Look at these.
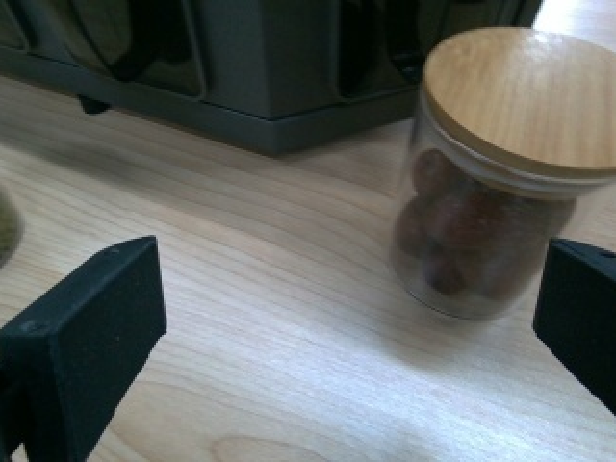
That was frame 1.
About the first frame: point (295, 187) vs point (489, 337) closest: point (489, 337)
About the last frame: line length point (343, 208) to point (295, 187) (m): 0.030
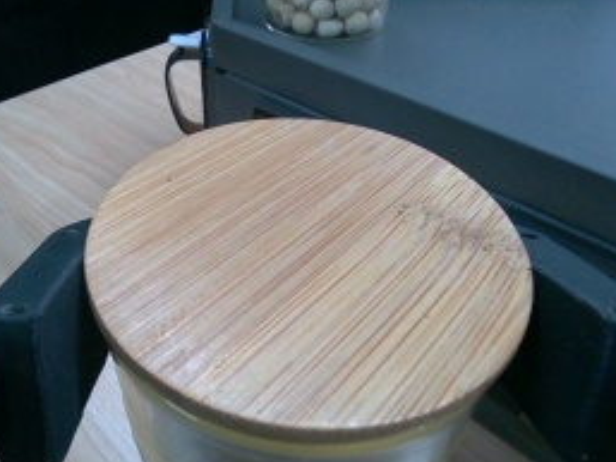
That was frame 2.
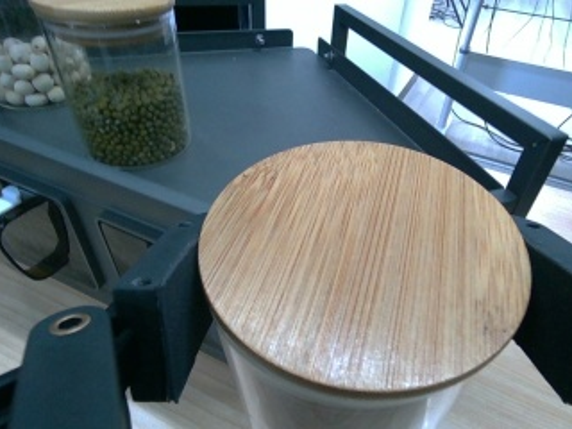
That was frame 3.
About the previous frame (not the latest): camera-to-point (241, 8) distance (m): 0.246
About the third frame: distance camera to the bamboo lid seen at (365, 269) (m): 0.071
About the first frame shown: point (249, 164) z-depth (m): 0.241
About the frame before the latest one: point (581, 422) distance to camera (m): 0.072
